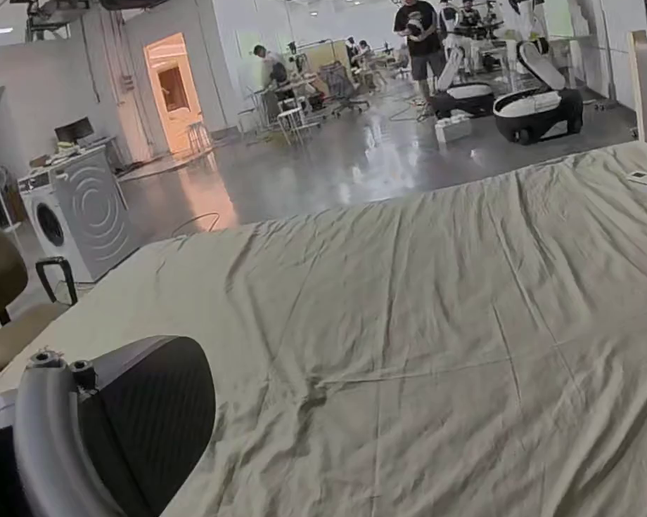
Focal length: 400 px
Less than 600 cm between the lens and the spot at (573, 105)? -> Yes.
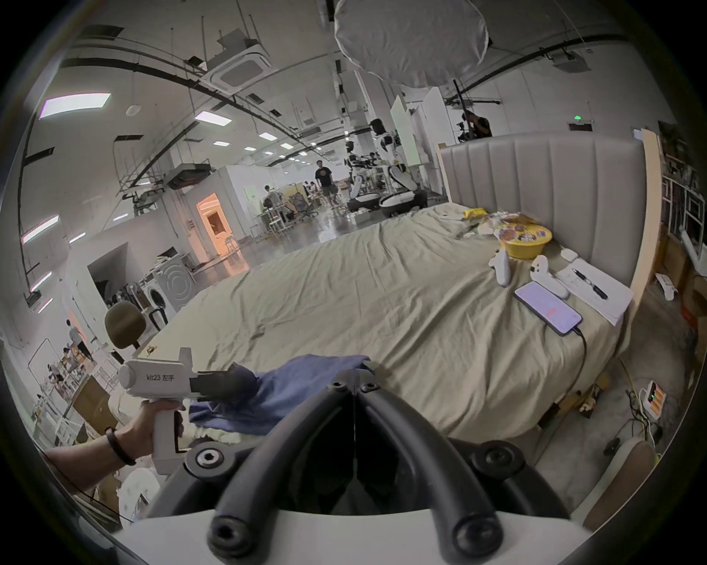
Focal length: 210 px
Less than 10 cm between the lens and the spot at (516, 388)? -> No.
